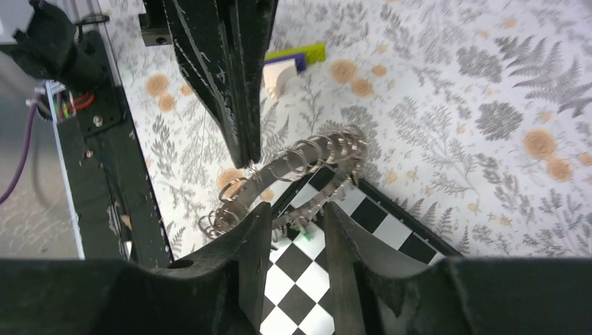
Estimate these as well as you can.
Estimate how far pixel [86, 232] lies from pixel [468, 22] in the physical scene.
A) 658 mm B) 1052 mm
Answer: A) 658 mm
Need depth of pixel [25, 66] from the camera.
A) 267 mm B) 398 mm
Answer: B) 398 mm
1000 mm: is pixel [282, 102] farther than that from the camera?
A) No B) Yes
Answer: A) No
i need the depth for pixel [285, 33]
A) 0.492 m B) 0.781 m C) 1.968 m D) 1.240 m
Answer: A) 0.492 m
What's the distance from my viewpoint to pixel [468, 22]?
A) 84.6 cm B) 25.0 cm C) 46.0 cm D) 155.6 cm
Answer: C) 46.0 cm
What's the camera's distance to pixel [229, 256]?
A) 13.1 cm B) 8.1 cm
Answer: B) 8.1 cm
